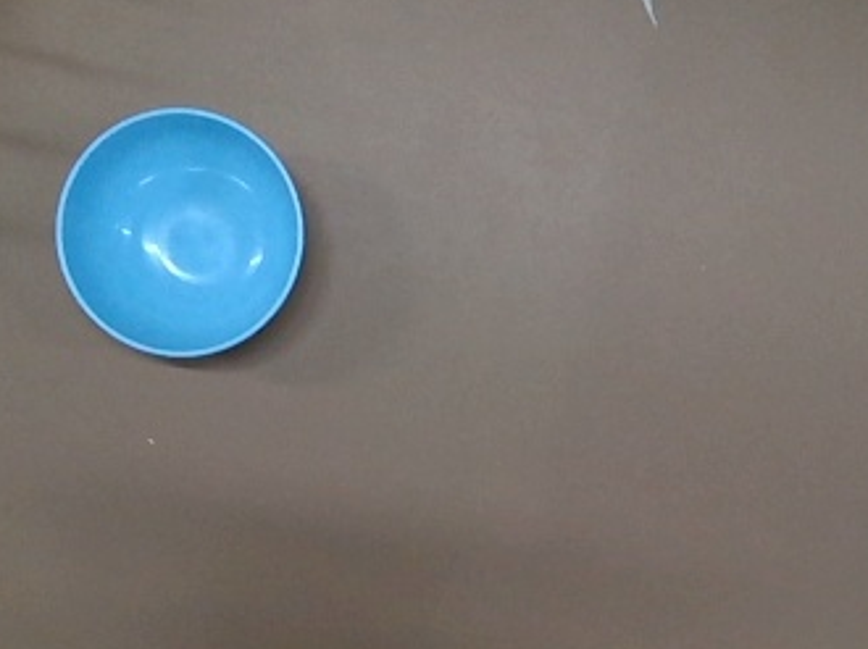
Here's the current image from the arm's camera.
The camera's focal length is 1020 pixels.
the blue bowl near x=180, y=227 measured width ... 135 mm
